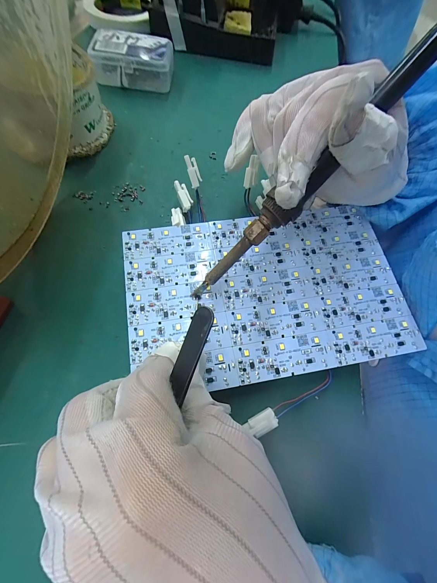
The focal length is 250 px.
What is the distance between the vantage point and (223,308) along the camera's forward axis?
16.8 centimetres

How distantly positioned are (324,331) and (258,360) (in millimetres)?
49

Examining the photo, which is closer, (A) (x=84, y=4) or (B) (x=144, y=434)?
(B) (x=144, y=434)

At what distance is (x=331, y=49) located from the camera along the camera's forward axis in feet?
1.34

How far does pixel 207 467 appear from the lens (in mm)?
80

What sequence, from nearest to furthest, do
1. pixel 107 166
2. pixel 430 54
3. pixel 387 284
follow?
pixel 430 54
pixel 387 284
pixel 107 166

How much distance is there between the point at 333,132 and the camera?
0.353 ft

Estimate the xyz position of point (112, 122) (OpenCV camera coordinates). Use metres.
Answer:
(-0.112, -0.179, 0.263)

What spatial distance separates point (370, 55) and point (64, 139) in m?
1.02

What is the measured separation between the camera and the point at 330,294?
17.6cm

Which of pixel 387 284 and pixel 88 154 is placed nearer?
pixel 387 284

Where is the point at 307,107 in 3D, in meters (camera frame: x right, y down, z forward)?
(0.045, -0.094, 0.126)

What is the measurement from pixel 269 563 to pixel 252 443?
0.112ft

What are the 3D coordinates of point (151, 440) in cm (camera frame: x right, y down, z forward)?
(-2.1, 4.7, 7.9)

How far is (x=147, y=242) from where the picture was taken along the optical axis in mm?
182

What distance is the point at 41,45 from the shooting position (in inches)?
6.36

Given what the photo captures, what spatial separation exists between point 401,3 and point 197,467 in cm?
108.3

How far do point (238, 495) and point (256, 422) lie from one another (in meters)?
0.07

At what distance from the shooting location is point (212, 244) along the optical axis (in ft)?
0.61

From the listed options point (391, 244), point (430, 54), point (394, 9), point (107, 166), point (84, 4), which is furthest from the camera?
point (394, 9)

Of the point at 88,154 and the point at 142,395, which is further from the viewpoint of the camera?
the point at 88,154

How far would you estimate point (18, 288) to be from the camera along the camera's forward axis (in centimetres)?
17.8

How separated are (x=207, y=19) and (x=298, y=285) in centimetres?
37.6
